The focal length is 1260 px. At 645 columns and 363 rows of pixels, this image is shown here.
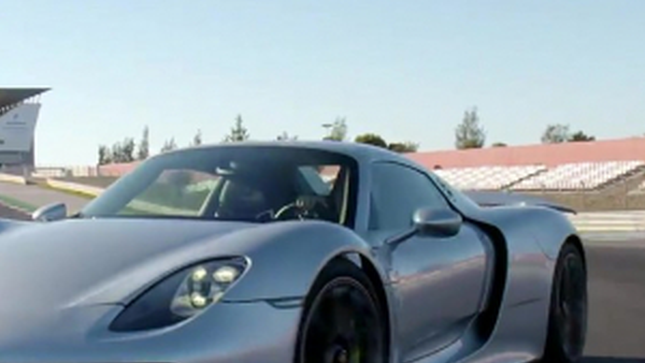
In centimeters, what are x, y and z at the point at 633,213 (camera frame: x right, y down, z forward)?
(740, 78, 3092)

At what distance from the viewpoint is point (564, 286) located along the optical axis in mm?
6610

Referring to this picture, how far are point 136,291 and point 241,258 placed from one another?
38 cm

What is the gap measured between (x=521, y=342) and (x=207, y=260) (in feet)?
8.15

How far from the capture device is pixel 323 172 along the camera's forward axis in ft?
16.6

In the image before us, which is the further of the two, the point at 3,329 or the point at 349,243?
the point at 349,243

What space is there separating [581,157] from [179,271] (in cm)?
5001

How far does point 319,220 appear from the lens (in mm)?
4661

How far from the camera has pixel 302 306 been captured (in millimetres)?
3935

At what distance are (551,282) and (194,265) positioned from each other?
2.91 metres

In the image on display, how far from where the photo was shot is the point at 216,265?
3.90m

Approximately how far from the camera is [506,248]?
581 cm

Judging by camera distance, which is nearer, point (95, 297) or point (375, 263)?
point (95, 297)

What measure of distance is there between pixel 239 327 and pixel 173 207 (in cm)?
146

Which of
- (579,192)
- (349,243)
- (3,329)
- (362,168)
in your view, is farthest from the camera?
(579,192)

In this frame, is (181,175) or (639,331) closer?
(181,175)

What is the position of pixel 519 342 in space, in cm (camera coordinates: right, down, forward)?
(91, 75, 595)

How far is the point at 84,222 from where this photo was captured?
4664 millimetres

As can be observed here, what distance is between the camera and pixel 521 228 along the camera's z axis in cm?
615

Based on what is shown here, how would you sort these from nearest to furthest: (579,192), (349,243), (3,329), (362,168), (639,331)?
(3,329), (349,243), (362,168), (639,331), (579,192)

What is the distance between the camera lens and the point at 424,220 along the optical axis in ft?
15.9

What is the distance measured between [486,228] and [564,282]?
978mm

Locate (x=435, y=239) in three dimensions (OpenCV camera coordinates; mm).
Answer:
(456, 237, 5188)
